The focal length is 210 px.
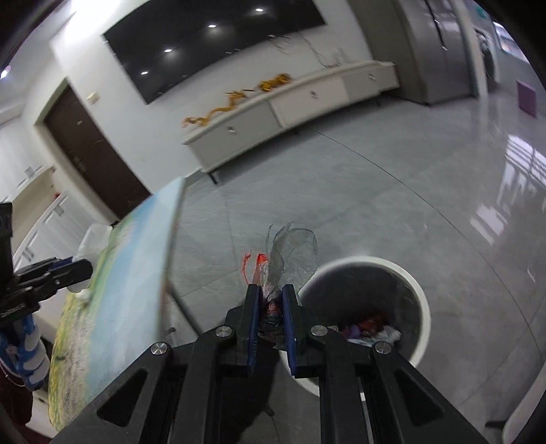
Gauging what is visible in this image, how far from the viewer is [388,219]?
0.702 m

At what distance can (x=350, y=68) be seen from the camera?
1.116 m

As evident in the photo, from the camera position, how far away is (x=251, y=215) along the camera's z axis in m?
1.066

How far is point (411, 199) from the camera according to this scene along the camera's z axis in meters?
0.705

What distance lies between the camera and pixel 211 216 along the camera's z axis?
123.0 centimetres

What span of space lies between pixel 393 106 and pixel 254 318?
200.8cm

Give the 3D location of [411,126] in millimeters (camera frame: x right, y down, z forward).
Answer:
(951, -746, 1023)

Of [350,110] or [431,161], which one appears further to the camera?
[350,110]

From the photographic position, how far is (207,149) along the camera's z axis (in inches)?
52.53

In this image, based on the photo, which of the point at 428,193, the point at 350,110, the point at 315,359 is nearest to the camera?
the point at 315,359

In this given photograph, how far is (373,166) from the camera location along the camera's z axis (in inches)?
36.38

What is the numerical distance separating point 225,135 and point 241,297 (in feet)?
3.589

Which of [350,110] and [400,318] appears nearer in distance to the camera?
[400,318]

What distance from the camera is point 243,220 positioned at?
1.065 metres

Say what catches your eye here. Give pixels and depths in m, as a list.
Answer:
- bin [421,294]: 0.264 m
- white TV cabinet [290,99]: 1.235 m

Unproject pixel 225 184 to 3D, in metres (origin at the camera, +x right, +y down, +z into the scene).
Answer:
(-0.313, -0.377, 1.437)

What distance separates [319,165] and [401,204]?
54.2 centimetres

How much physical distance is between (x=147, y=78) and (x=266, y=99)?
3.059ft
